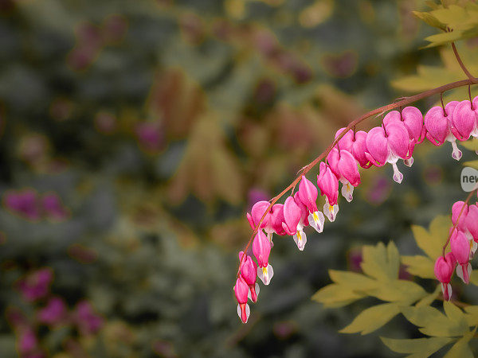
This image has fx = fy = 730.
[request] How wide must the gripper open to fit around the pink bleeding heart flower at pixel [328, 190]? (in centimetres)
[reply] 1.8 cm
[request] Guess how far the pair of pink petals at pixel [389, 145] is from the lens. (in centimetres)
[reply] 31.5 cm
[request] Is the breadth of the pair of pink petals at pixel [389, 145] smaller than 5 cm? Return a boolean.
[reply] True
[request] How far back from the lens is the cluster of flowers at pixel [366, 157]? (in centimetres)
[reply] 32.6 cm
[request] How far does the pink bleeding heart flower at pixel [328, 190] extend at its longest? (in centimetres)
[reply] 2.7 cm
